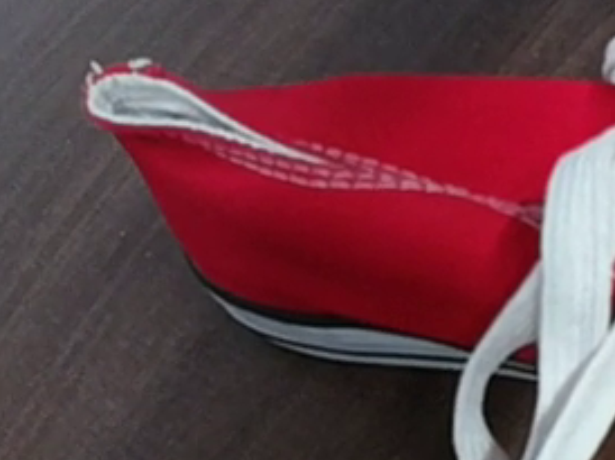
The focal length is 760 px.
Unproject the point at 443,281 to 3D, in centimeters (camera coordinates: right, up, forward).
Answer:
(2.2, -0.8, 12.2)

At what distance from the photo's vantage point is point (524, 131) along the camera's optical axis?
0.148 m

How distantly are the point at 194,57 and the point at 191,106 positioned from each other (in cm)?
12.9

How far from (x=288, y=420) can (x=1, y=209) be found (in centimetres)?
15.6

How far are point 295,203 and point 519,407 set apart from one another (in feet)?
0.222

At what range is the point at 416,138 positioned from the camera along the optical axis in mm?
154

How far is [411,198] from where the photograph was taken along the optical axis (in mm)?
125

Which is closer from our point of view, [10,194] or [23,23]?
[10,194]

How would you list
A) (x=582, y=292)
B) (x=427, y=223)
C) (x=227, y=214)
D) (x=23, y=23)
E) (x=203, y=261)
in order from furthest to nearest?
(x=23, y=23)
(x=203, y=261)
(x=227, y=214)
(x=427, y=223)
(x=582, y=292)

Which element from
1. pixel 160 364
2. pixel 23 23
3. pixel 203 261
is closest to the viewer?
pixel 203 261

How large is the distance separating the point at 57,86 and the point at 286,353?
17.5 centimetres

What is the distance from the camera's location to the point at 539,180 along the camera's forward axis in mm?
140

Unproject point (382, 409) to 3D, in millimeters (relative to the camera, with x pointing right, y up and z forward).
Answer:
(17, -41, 170)

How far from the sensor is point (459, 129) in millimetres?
153

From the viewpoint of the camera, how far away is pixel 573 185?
102mm

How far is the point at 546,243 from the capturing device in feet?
0.335

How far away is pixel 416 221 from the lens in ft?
0.405

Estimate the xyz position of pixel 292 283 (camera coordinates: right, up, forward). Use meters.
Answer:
(-0.003, -0.011, 0.149)

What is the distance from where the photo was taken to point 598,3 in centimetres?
20.9

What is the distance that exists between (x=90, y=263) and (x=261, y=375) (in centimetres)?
7.9

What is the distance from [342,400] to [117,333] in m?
0.076

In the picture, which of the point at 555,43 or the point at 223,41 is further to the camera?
the point at 223,41
